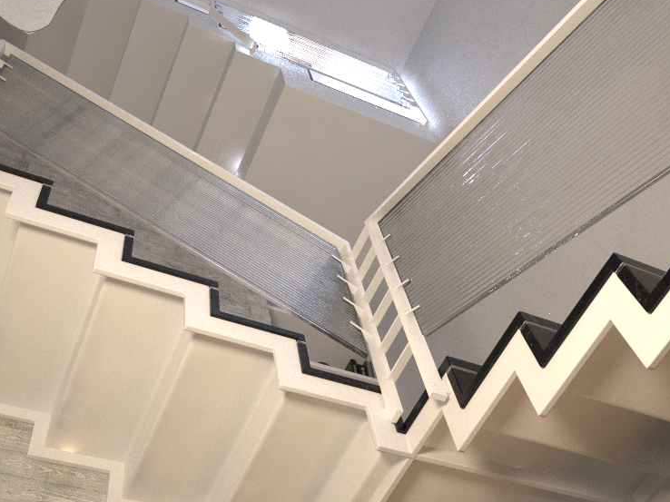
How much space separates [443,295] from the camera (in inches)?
92.8

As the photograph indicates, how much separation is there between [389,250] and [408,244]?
0.14m

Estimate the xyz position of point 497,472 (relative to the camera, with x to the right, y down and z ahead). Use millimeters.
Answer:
(501, 684, 2463)

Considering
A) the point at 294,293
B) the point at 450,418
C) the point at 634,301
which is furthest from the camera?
the point at 294,293

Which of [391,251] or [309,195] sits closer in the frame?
[391,251]

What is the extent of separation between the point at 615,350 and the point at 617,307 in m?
0.18

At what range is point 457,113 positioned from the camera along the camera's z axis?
4.91 m

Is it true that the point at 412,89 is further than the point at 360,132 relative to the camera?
Yes

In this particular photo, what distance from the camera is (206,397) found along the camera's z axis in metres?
2.63

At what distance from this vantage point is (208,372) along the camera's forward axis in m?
2.58

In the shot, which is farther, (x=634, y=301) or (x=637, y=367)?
(x=637, y=367)

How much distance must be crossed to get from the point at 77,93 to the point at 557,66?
2.11 metres

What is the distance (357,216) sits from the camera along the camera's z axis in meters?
5.23

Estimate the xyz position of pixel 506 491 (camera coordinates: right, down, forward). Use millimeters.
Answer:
(555, 780, 2584)

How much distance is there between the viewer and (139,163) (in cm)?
307

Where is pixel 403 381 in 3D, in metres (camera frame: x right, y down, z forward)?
(0.39, 0.74, 4.50)

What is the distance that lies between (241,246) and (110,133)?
0.77m

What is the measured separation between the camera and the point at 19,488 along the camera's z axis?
2.69 metres

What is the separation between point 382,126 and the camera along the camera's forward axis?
4934mm

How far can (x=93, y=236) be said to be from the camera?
102 inches

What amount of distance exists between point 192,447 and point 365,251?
281 cm

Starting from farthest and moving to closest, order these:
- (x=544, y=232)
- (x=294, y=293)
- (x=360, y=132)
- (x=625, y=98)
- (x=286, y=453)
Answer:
(x=360, y=132), (x=294, y=293), (x=286, y=453), (x=544, y=232), (x=625, y=98)

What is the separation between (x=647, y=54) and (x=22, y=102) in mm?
2280
